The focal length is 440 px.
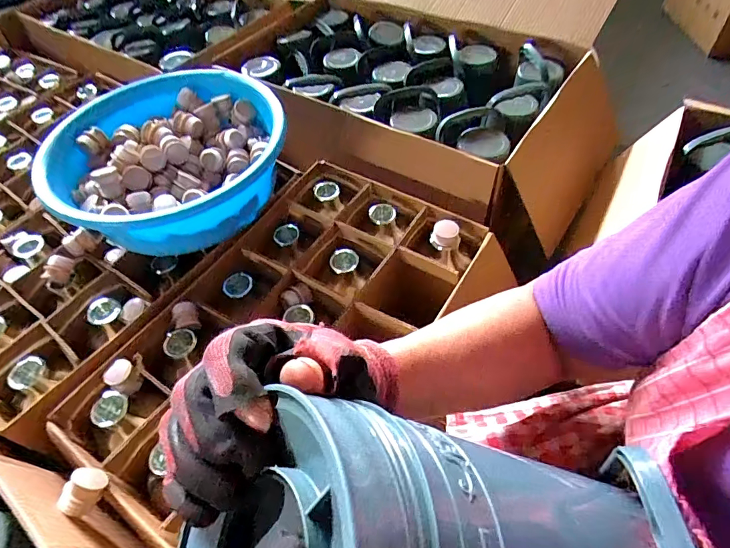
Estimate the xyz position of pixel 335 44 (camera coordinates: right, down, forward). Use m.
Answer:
(-0.065, -0.498, 0.956)

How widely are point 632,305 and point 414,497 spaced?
0.20 m

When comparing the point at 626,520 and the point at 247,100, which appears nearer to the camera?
the point at 626,520

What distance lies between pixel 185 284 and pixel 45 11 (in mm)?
1066

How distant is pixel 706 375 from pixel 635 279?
2.45 inches

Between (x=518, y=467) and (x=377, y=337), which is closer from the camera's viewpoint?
(x=518, y=467)

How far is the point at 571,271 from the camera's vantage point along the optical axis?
321 millimetres

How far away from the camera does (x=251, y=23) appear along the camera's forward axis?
1.16m

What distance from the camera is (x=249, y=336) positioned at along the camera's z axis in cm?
21.1

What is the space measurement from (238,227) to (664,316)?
1.953ft

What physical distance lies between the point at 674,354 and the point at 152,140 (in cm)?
77.7

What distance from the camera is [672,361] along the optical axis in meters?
0.27

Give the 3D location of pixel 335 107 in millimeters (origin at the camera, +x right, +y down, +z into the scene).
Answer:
(-52, -300, 792)

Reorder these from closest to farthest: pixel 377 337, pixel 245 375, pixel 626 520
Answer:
pixel 245 375
pixel 626 520
pixel 377 337

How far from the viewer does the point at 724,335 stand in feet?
0.72

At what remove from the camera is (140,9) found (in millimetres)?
1162

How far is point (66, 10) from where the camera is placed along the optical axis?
3.855 ft

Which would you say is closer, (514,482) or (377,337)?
(514,482)

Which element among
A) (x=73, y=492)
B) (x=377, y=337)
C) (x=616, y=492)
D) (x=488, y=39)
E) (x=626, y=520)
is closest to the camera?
(x=626, y=520)

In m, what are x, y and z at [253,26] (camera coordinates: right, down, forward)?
(-0.295, -0.657, 1.169)

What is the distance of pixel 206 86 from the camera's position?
2.501 ft

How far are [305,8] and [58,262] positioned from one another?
0.78m

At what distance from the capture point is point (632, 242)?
275 mm
